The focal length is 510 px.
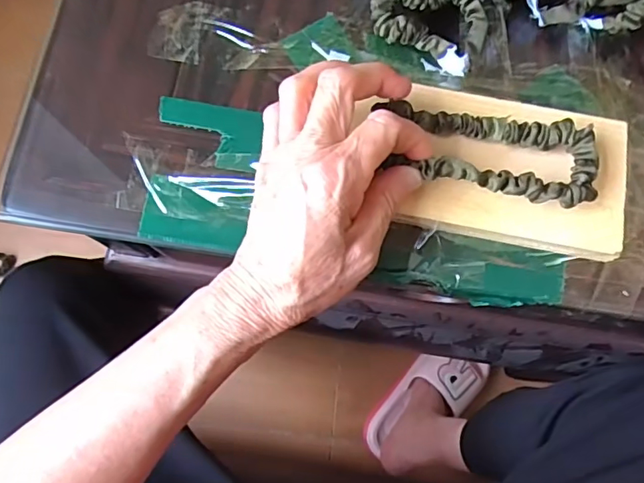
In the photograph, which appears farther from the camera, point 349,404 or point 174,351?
point 349,404

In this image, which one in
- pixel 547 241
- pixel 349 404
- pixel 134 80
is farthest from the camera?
pixel 349 404

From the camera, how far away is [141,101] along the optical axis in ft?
1.047

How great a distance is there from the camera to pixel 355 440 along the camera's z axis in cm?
85.5

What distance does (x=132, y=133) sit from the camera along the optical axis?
0.312 metres

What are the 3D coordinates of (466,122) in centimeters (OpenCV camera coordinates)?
(8.0, -6.6, 28.4)

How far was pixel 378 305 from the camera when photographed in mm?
459

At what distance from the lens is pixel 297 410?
88.5 cm

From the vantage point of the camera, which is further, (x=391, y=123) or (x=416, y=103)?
(x=416, y=103)

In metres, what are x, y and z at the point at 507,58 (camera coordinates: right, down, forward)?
(0.119, -0.117, 0.328)

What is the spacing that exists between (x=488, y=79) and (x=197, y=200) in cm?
19.8

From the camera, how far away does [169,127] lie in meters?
0.316

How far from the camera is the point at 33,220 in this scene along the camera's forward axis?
30.7 centimetres

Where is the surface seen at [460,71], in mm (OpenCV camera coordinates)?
(84, -103, 311)

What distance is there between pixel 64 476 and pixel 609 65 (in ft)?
1.239

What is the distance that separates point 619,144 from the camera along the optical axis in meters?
0.294

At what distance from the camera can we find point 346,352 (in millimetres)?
902

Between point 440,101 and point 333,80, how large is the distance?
0.083 m

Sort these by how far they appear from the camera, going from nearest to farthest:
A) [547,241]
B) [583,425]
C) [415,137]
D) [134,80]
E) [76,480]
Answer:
[76,480] < [415,137] < [547,241] < [134,80] < [583,425]

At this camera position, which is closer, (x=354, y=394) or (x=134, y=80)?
(x=134, y=80)

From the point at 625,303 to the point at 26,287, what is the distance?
0.453m

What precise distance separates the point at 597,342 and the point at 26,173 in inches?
18.34

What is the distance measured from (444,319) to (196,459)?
0.236 metres
